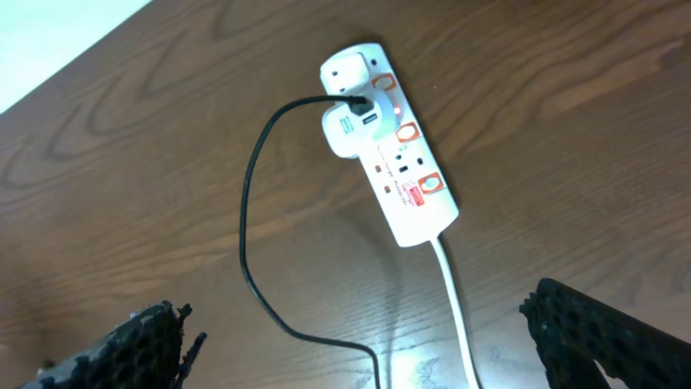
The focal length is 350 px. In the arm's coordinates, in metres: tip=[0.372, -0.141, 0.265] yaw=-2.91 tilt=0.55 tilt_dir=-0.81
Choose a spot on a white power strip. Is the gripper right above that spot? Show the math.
White power strip: pixel (373, 133)
Going straight down, the gripper lands at: (420, 239)
Gap right in the image ≈ -0.039 m
Gap up in the image ≈ 0.097 m
Image right, in the arm's axes = (cos(yaw), sin(yaw)) = (cos(-2.91), sin(-2.91)) = (-0.973, -0.230)
Image up, in the arm's axes = (-sin(yaw), cos(yaw)) = (0.230, -0.973)
Move = gap right × image right + gap up × image up = -0.039 × (-0.973, -0.230) + 0.097 × (0.230, -0.973) = (0.060, -0.085) m
Goal = tip + move = (0.372, -0.141) + (0.060, -0.085) = (0.432, -0.226) m
Length of the move = √(0.060² + (-0.085)²) = 0.104 m
Lined up (within 0.02 m)? 0.104 ≥ 0.02, so no
